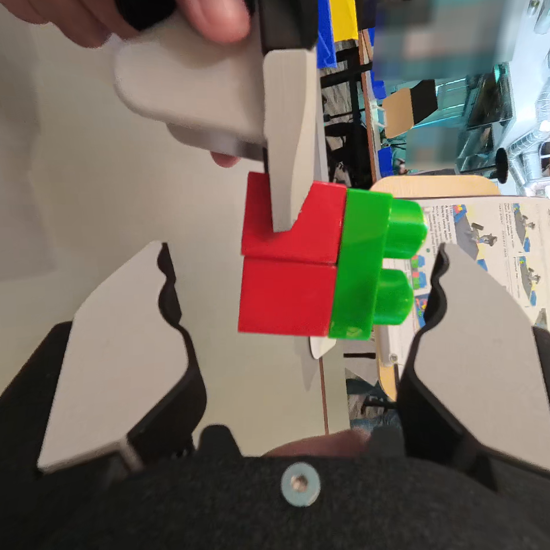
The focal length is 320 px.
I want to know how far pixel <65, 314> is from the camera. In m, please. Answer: 0.185 m.
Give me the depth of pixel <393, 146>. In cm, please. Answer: Close to 305.1 cm.
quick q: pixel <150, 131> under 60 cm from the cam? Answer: yes
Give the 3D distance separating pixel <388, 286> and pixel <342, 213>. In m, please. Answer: Estimated: 0.037 m.
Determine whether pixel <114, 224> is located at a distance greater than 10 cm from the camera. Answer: yes
